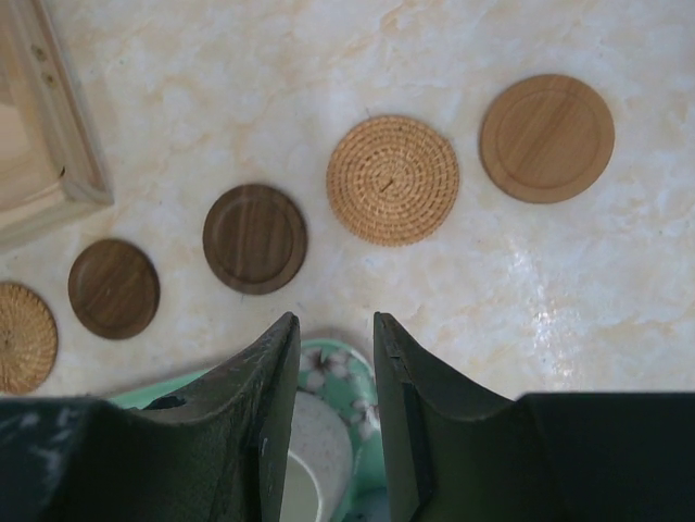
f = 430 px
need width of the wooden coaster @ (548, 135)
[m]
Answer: 0.09 m
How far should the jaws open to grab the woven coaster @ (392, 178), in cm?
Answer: 10 cm
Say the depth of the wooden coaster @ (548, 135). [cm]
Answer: 30 cm
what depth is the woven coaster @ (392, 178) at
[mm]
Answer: 322 mm
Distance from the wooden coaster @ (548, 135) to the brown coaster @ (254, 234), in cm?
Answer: 23 cm
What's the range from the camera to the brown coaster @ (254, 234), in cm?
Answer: 35 cm
